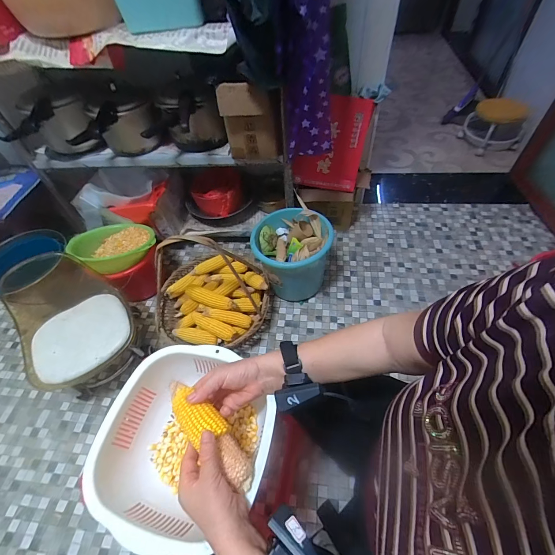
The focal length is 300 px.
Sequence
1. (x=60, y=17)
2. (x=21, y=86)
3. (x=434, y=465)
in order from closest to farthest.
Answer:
(x=434, y=465)
(x=60, y=17)
(x=21, y=86)

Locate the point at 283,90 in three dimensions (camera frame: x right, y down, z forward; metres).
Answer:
(0.016, -0.504, 0.800)

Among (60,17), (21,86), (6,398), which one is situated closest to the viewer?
(60,17)

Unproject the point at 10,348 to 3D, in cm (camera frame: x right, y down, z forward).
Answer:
(-105.6, 28.2, 117.6)

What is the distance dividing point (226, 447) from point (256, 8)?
0.826 m

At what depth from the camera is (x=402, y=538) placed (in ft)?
0.832

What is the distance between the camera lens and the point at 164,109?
950mm

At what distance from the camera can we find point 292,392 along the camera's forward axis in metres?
0.418

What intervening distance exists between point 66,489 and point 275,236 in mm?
1047

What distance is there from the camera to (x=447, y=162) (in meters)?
1.551

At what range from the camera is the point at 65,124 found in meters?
1.027

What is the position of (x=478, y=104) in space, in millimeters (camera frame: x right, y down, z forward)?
(1039, -895, 1536)

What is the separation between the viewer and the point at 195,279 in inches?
47.57

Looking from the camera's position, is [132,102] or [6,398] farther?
[6,398]

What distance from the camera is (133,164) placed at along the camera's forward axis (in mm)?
1116

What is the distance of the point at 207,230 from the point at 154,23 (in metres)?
0.718

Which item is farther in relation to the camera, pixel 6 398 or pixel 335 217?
pixel 335 217

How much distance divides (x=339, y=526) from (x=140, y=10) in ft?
4.173

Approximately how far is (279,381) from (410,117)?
1.948 meters

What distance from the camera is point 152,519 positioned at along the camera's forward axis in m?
0.427

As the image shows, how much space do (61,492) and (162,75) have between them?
125.4 centimetres

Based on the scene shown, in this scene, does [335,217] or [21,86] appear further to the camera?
[335,217]

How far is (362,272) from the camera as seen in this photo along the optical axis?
4.111 feet
